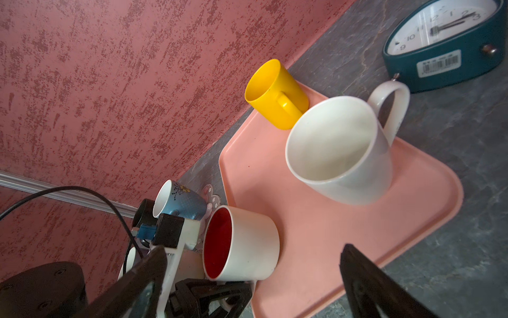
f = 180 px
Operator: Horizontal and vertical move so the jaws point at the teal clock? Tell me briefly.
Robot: Roughly 0.182 meters right and 0.097 meters up.
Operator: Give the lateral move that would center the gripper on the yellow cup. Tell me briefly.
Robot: Just about 0.043 meters right.
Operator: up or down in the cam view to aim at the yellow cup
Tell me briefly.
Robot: I'd say up.
